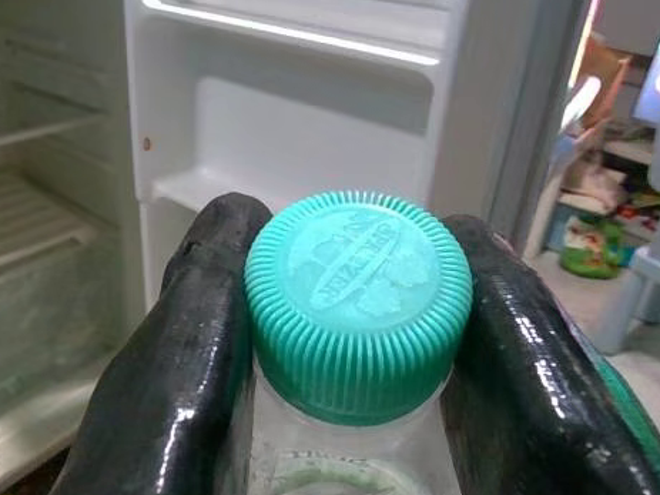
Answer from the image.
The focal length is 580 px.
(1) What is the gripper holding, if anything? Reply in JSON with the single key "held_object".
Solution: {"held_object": "clear bottle with a teal cap"}
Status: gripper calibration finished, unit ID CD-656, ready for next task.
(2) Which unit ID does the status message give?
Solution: The unit ID is CD-656.
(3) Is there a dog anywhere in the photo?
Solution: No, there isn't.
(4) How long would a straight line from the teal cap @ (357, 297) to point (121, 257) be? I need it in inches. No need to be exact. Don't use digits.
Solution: thirty-three inches
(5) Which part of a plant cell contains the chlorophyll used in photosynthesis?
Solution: Chlorophyll is found in the chloroplasts.
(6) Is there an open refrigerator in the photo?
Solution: Yes, there is.
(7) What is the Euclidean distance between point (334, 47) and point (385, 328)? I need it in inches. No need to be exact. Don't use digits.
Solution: fifteen inches
